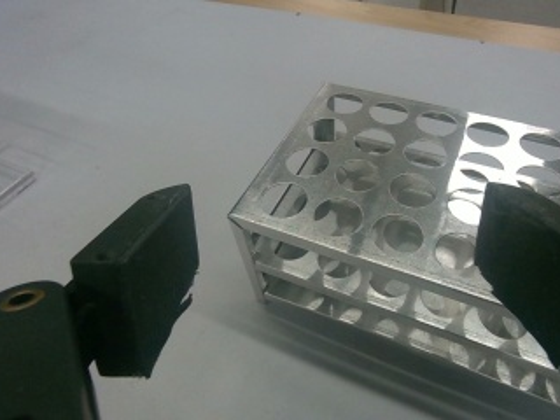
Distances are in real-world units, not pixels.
Pixel (60, 188) and pixel (175, 177) sit about 8.2 centimetres from each other.
The range from the camera to pixel (412, 214) is 14.0 centimetres.
The straight-line distance between pixel (408, 177) and pixel (545, 284) is 8.8 centimetres.
